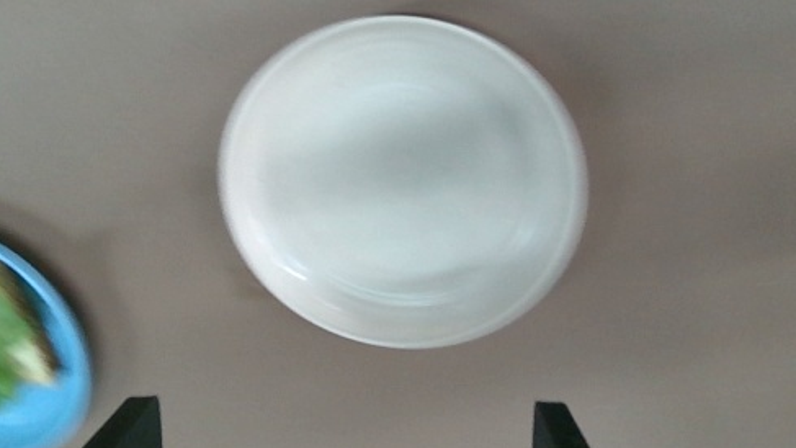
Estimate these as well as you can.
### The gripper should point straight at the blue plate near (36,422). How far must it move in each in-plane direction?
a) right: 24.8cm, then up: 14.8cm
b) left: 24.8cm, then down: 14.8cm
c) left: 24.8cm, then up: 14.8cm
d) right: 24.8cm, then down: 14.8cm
b)

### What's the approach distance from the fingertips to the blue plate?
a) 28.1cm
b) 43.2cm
a)

